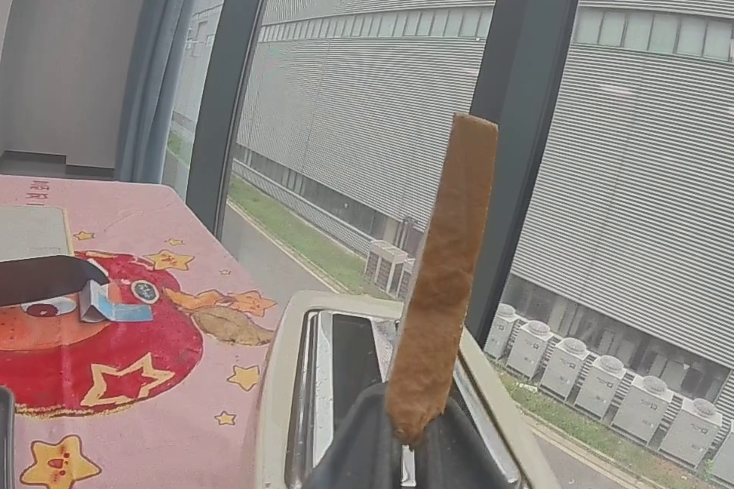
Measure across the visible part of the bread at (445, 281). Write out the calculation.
Actual span ≈ 1.3 cm
Endpoints: (414, 274), (472, 287)
Apparent span = √((472 - 414)² + (287 - 274)²) = 59 px
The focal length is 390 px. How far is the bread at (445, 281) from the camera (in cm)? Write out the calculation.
Distance from the camera = focal length × actual span / apparent span = 390 × 1.3 / 59 = 8.6 cm
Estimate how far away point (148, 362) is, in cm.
34.5
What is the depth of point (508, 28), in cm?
65.7
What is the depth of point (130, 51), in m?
3.085
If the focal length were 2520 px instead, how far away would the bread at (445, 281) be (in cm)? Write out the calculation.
Distance from the camera = focal length × actual span / apparent span = 2520 × 1.3 / 59 = 55.5 cm
